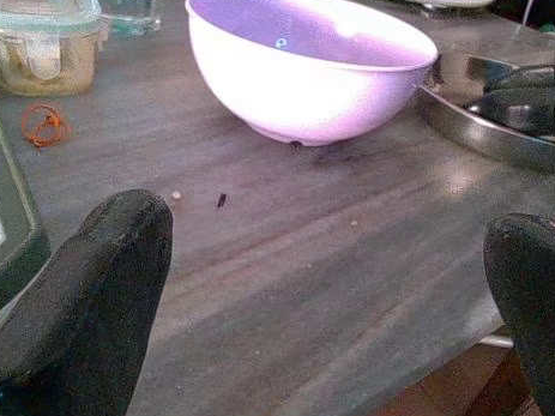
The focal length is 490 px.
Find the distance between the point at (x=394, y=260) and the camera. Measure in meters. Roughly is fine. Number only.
0.22
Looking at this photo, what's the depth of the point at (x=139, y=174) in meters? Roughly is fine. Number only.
0.24
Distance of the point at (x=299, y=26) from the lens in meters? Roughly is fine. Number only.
0.34
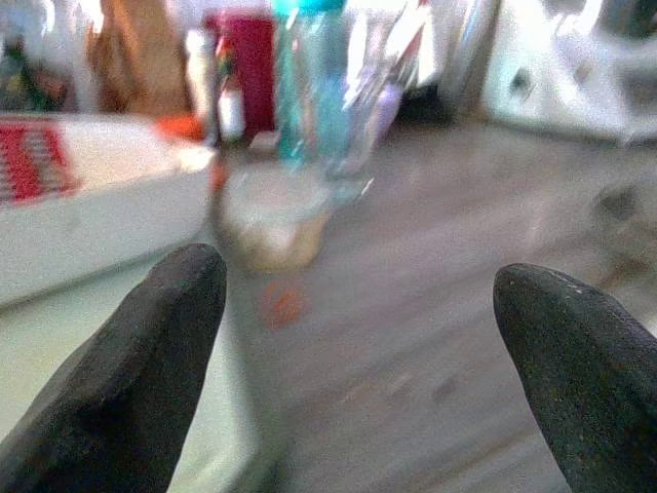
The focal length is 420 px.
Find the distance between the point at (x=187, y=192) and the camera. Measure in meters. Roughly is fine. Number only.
0.27
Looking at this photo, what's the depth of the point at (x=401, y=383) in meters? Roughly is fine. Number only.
0.20
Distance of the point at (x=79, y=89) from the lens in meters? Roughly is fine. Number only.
0.54
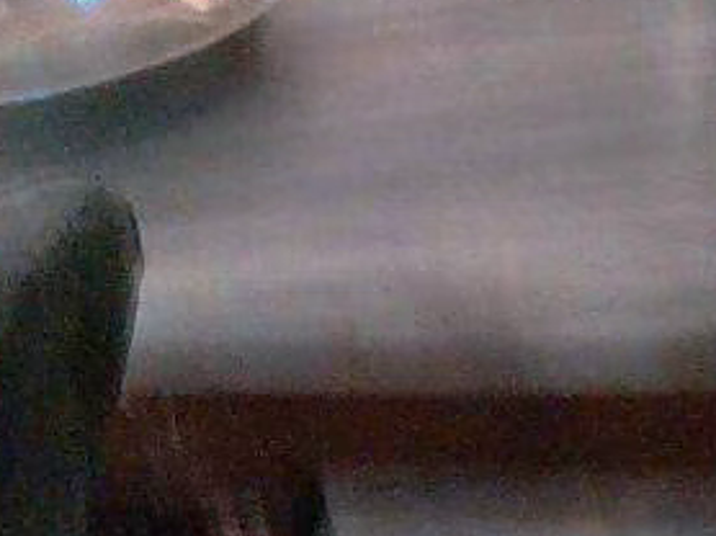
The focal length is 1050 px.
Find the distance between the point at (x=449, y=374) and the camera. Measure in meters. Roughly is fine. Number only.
0.22
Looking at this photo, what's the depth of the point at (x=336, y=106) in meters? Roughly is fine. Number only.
0.33
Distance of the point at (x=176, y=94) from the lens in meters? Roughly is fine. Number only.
0.35
